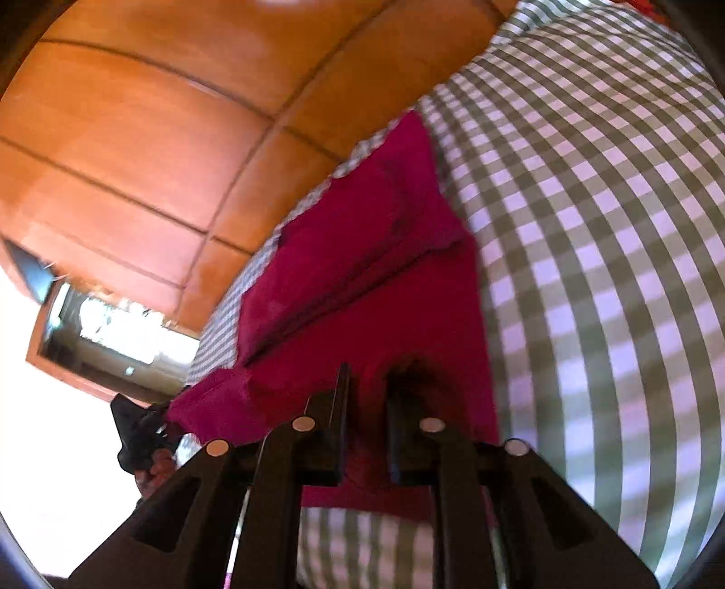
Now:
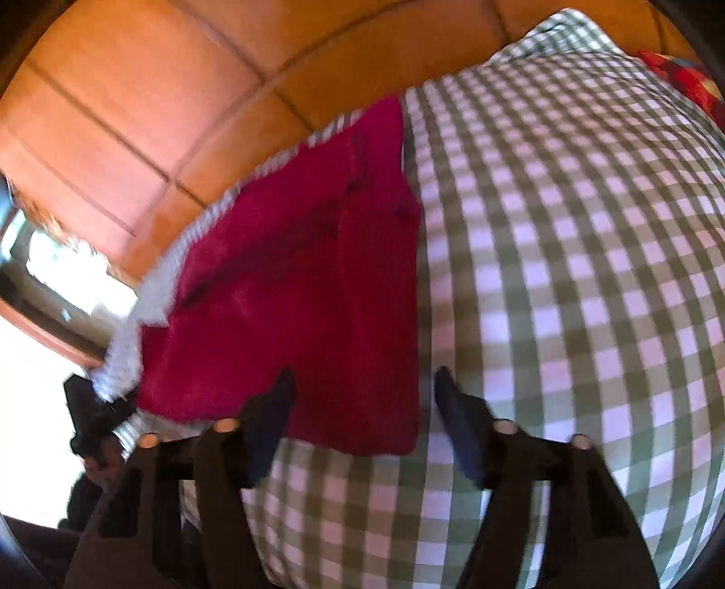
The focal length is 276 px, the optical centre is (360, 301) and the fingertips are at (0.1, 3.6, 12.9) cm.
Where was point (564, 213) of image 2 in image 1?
[626, 220]
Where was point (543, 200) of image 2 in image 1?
[602, 207]
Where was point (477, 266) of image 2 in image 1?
[546, 303]
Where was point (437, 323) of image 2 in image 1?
[513, 375]
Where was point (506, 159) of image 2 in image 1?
[550, 163]
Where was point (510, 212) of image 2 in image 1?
[571, 229]
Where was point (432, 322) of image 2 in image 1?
[508, 376]
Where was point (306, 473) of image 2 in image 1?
[397, 530]
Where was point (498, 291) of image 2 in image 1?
[572, 330]
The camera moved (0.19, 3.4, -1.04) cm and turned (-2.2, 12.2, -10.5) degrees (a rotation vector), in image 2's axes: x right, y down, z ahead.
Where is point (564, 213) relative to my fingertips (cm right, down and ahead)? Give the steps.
In image 1: (626, 220)
Lens distortion: too large to triangulate
Depth ≈ 14.0 cm
Right of the camera ≈ 13.7 cm
Down from the camera ≈ -5.9 cm
Offset = (right, down, depth) − fingertips = (13.7, -5.9, 14.0) − (0.1, 3.6, 12.9) = (13.6, -9.5, 1.1) cm
If I closed now, would that point be between the fingertips? no
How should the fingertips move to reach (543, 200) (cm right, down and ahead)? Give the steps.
In image 1: (602, 207)
Lens distortion: too large to triangulate
Depth ≈ 15.3 cm
Right of the camera ≈ 12.9 cm
Down from the camera ≈ -7.2 cm
Offset = (right, down, depth) − fingertips = (12.9, -7.2, 15.3) − (0.1, 3.6, 12.9) = (12.8, -10.8, 2.4) cm
If I closed now, would that point be between the fingertips? no
